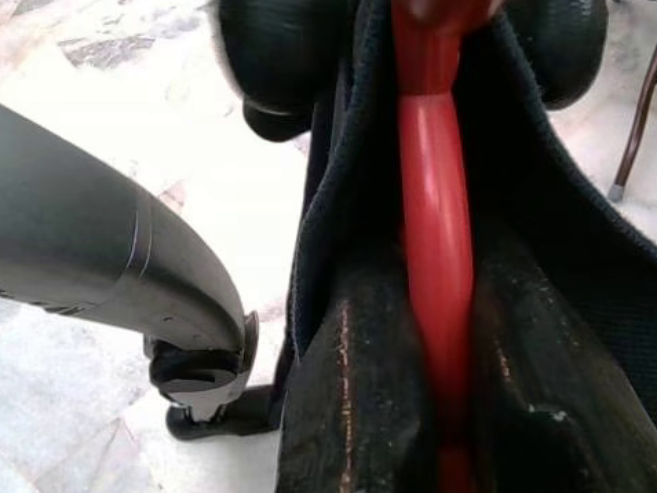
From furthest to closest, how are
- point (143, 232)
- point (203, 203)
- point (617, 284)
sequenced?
1. point (203, 203)
2. point (143, 232)
3. point (617, 284)

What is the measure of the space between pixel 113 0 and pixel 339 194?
4.848 ft

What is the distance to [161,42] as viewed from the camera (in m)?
1.262

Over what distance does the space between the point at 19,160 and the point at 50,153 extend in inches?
0.72

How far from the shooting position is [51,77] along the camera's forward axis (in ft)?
4.014

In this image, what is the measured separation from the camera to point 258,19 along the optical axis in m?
0.083

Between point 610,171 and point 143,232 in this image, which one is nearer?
point 143,232

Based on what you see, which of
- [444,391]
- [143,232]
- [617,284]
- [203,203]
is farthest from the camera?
[203,203]

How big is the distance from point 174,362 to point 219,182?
62.1 centimetres

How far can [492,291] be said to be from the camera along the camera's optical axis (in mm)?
63

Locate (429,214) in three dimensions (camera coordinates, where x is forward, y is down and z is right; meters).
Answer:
(0.069, -0.004, 0.013)

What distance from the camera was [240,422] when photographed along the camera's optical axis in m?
0.767

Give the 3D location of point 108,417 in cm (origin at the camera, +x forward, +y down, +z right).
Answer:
(82.9, 25.3, -32.3)

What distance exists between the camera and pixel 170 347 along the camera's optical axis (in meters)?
0.467

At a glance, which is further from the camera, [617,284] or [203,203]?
[203,203]

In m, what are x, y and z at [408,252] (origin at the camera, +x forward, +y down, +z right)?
(0.070, 0.001, 0.010)

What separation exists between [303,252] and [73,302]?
291 millimetres

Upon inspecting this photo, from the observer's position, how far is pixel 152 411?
0.829 metres

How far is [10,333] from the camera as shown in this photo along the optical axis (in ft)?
2.992

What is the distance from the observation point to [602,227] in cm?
8.2

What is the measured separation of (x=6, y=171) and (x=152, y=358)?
250 mm

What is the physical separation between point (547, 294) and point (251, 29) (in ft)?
0.185

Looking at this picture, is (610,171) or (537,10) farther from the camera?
(610,171)
